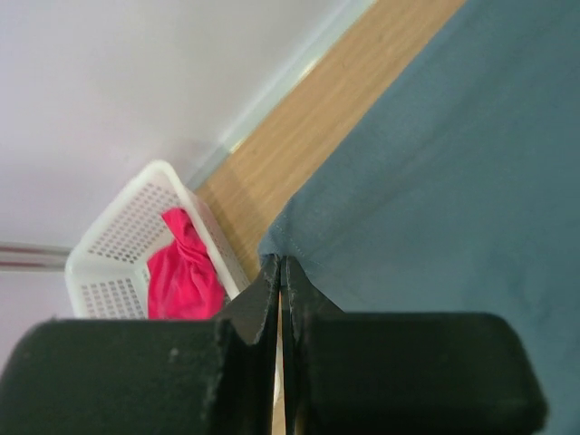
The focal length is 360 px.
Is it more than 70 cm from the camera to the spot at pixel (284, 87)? nope
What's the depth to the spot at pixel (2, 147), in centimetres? 39.3 cm
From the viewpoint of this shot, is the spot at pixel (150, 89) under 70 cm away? yep
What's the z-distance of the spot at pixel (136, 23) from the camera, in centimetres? 37.3 cm
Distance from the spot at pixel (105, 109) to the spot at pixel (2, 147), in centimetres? 11.7 cm
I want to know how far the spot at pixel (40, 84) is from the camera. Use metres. 0.367 m
